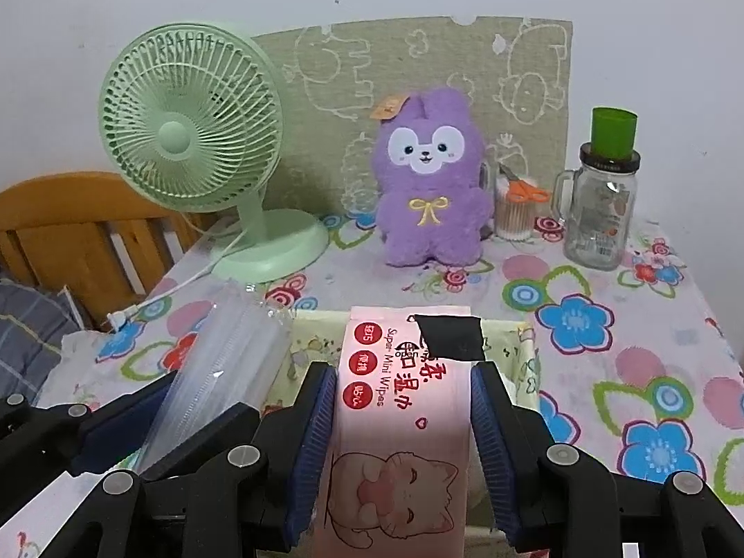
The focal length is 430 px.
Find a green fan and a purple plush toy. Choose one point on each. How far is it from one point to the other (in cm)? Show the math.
Green fan: pixel (191, 109), depth ≈ 34.9 cm
Purple plush toy: pixel (433, 209), depth ≈ 48.1 cm
Difference across the image ≈ 24.9 cm
Depth difference = 48.1 − 34.9 = 13.2 cm
Distance = √(difference across the image² + depth difference²) = √(24.9² + 13.2²) = 28.2 cm
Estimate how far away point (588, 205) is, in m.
0.446
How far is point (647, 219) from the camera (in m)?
0.570
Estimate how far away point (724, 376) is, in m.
0.318
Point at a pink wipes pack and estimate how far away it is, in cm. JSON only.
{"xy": [391, 502], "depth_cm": 10.1}
